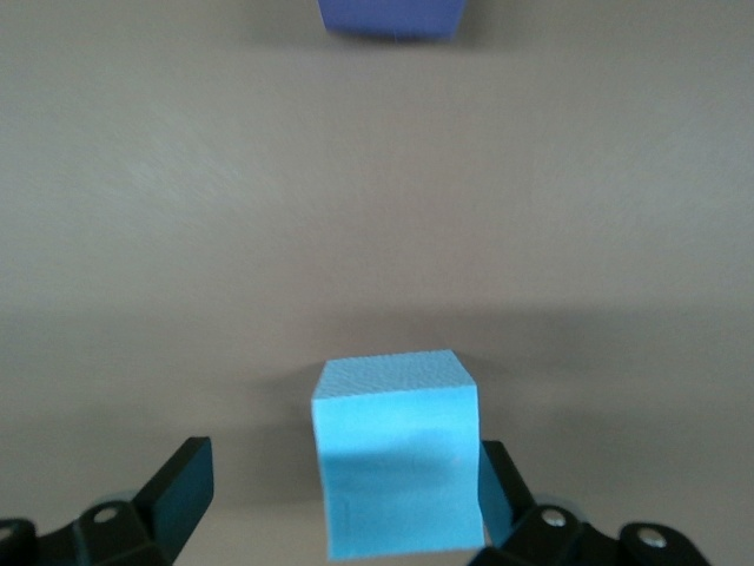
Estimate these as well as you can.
Guess how far the blue block at [394, 18] is from the lens. Report lengths in cm.

18

I'm aiming for the blue block at [394, 18]: left or right from here?

right

